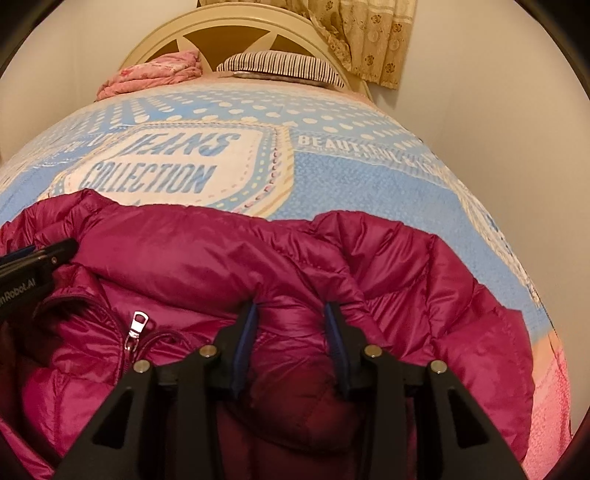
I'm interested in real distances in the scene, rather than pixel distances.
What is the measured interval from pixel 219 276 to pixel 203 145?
0.713 feet

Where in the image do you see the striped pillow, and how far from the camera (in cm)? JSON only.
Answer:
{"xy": [280, 64], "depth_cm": 83.0}

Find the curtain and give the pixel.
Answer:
(372, 40)

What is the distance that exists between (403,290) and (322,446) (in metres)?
0.099

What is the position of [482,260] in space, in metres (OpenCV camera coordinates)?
(0.217, 0.009, 0.189)

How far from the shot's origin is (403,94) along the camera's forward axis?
1111 millimetres

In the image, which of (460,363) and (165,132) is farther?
(165,132)

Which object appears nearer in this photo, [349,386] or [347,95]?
[349,386]

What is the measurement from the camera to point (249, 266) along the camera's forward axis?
11.4 cm

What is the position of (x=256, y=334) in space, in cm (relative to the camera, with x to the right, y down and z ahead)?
(-1.6, 3.9, 10.4)

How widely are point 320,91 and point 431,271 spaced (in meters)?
0.940

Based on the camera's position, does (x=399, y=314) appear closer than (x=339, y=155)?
Yes

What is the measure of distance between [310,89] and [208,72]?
78.1cm

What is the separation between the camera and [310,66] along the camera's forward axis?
2.780ft

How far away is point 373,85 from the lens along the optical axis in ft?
3.650

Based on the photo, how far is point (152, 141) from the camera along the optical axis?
0.836 feet

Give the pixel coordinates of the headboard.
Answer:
(236, 26)

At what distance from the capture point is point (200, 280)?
10.7cm

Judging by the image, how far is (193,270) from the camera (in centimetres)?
10.7

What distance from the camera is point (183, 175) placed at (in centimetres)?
20.1
